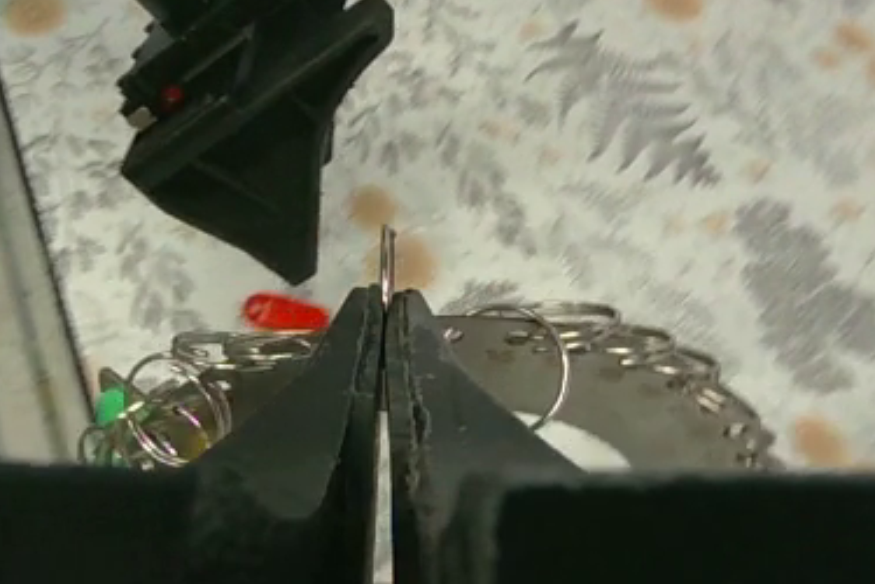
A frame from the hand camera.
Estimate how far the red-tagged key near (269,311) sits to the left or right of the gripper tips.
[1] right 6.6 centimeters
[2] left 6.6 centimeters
2
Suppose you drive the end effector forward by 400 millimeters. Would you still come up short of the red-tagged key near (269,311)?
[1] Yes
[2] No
2
